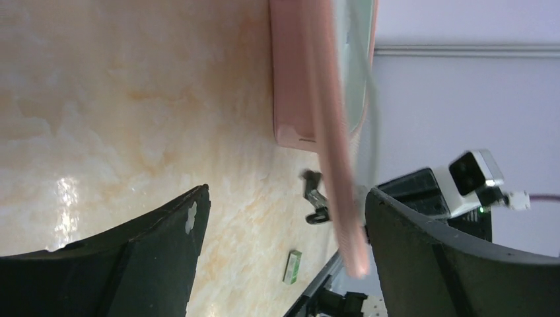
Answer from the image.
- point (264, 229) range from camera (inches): 17.2
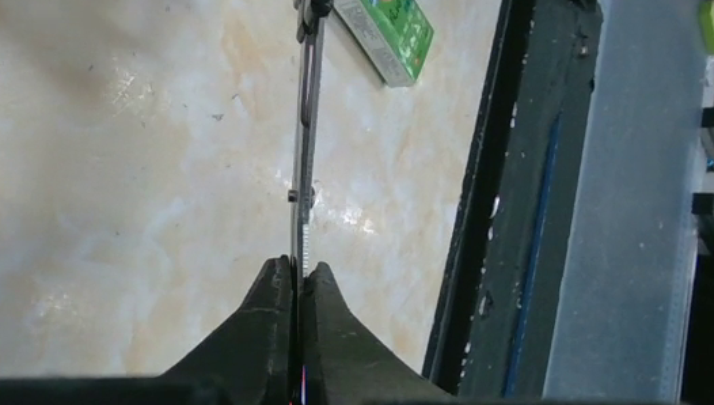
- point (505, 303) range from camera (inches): 15.7
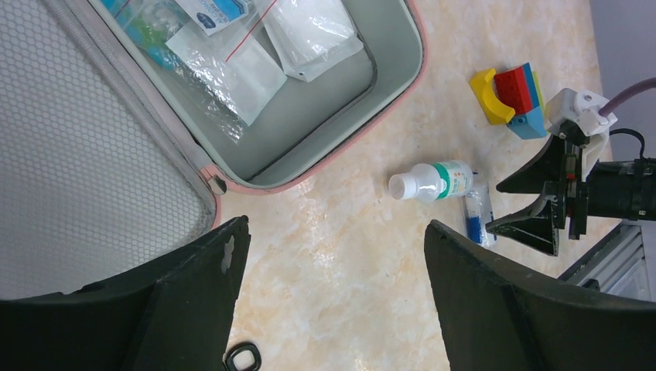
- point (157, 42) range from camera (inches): 9.7
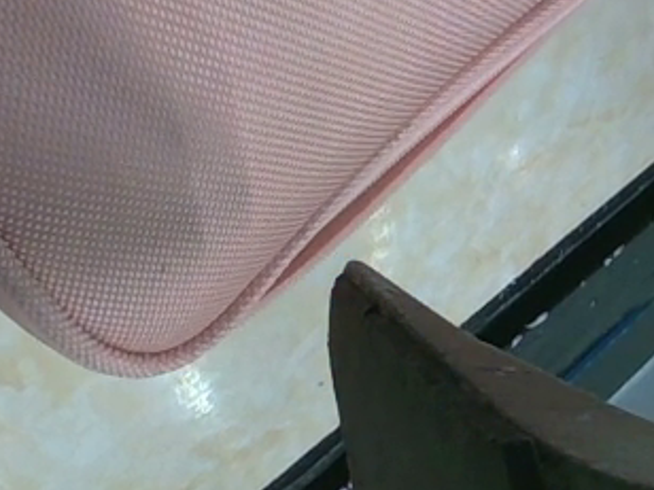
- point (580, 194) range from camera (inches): 19.4
